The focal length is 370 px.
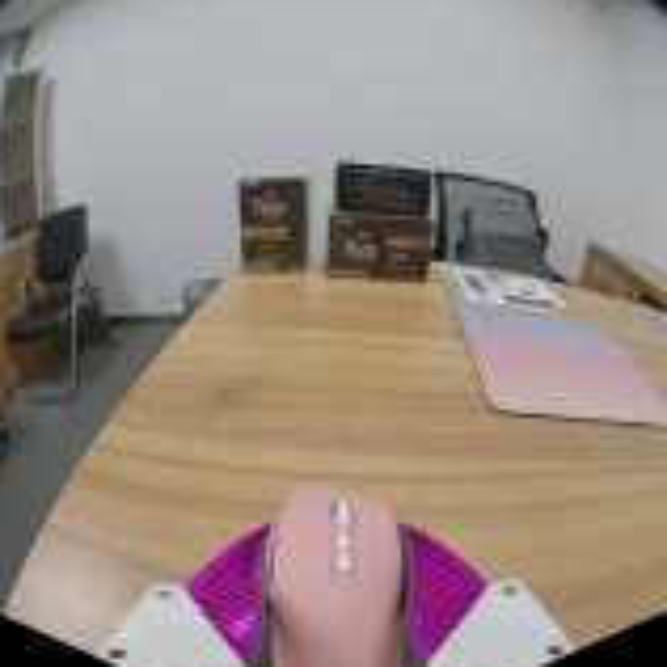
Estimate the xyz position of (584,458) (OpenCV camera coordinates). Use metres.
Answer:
(0.208, 0.093, 0.239)

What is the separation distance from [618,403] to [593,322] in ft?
0.770

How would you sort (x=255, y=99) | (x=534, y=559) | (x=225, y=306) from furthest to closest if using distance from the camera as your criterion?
(x=255, y=99), (x=225, y=306), (x=534, y=559)

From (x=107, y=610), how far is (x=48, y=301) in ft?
6.556

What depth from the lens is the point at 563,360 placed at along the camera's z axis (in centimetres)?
36.5

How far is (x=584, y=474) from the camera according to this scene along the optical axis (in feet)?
0.731

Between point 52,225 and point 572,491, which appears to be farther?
point 52,225

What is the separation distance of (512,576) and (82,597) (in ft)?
0.830

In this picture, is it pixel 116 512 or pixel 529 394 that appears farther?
pixel 529 394

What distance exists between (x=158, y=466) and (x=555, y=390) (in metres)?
0.356

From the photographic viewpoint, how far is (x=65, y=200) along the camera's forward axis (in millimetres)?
1656

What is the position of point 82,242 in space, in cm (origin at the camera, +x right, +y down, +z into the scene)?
(-122.1, -49.9, 146.8)

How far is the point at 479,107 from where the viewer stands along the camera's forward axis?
136.2cm

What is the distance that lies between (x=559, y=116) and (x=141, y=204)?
2.169 m

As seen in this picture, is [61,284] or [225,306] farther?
[61,284]

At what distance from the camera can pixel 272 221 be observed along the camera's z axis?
1.698ft

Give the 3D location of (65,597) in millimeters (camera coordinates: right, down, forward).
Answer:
(-159, 144, 125)

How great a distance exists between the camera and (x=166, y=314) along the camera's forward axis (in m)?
1.980

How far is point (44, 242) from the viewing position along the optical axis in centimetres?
146.8

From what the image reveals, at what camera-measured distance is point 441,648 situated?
0.196ft

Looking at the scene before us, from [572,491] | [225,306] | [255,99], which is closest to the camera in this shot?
[572,491]

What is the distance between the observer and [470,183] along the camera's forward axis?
49.37 inches

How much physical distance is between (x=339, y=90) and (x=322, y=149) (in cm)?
31.1
